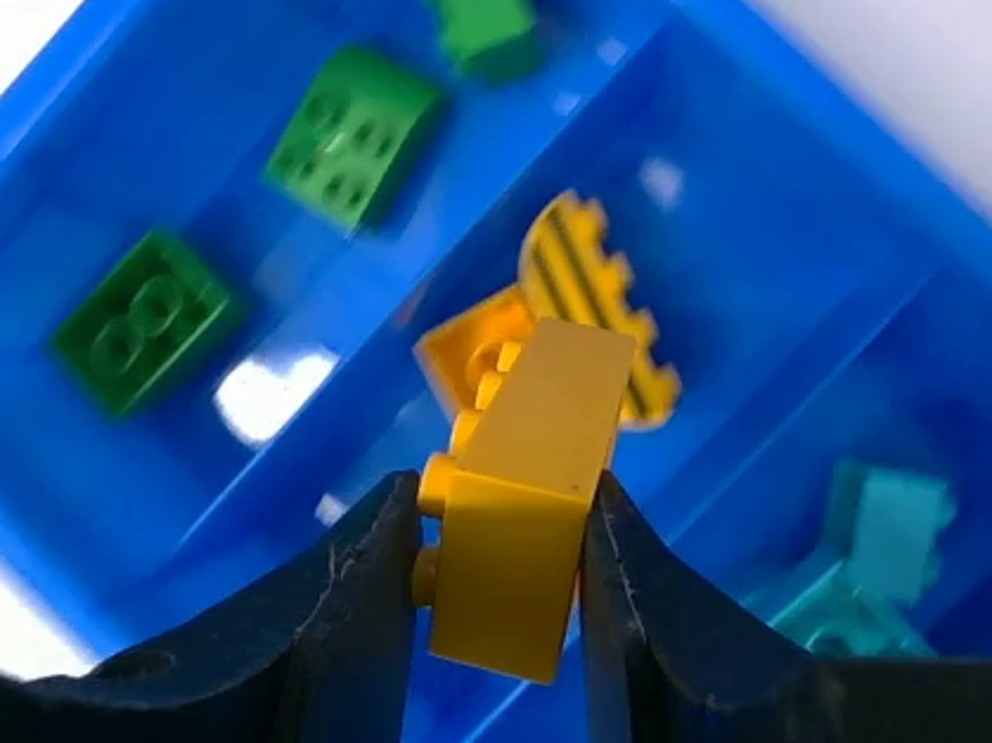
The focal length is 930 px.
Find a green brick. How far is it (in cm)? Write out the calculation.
Location: (162, 311)
Edges: (86, 386), (205, 268)
Size in the image = √((205 − 86)² + (386 − 268)²) = 168 px
True size ≈ 4.8 cm
Distance from the camera = focal length × true size / size in the image = 930 × 4.8 / 168 = 26.6 cm
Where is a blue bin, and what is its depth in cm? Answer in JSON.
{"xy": [713, 185], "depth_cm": 26.2}
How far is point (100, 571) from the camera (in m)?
0.211
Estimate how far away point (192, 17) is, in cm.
21.3
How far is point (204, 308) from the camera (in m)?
0.263
